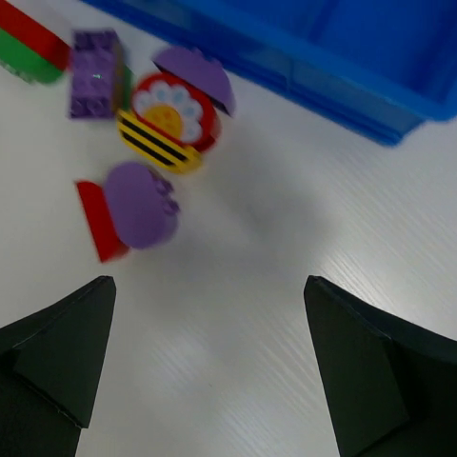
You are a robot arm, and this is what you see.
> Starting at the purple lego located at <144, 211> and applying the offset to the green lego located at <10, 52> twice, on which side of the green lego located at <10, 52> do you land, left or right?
left
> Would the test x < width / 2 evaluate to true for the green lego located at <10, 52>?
yes
